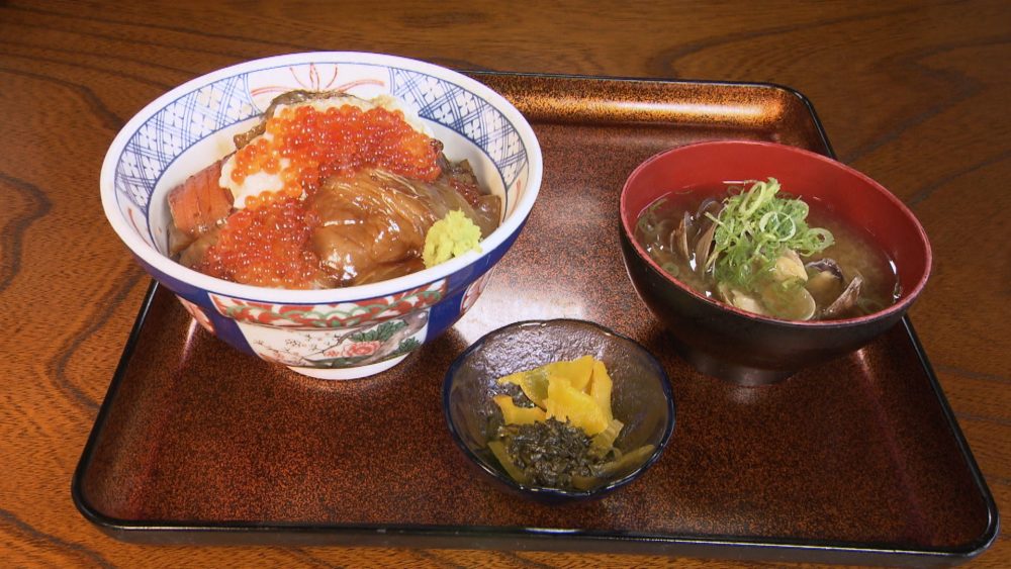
Distance of the blue rimmed small bowl seen at column 536, row 352 relative to the point at column 807, row 279?
[A] 359 mm [B] 243 mm [C] 165 mm [D] 112 mm
-> D
How far into the scene is the point at column 326, row 229, counting from the camera?
[A] 787 mm [B] 374 mm
-> B
Say the depth of the chopped green onion.
[A] 68 mm [B] 124 mm [C] 413 mm [D] 227 mm
-> C
How far back from the lens is the point at column 807, row 279?
[A] 234 mm [B] 132 mm [C] 414 mm
-> C
Any idea how far the chopped green onion seen at column 760, row 233 is from the point at column 786, row 487?
[A] 51 mm [B] 99 mm
-> B
The point at column 52, row 401 from the point at column 326, row 229, distance?
[A] 477 mm [B] 923 mm [C] 246 mm [D] 127 mm
-> D
Give me the depth of the blue rimmed small bowl seen at column 536, row 352.
[A] 1625 mm [B] 806 mm [C] 3277 mm [D] 400 mm
-> D
depth from camera for the point at column 786, row 487
[A] 381 mm [B] 893 mm [C] 584 mm
-> A
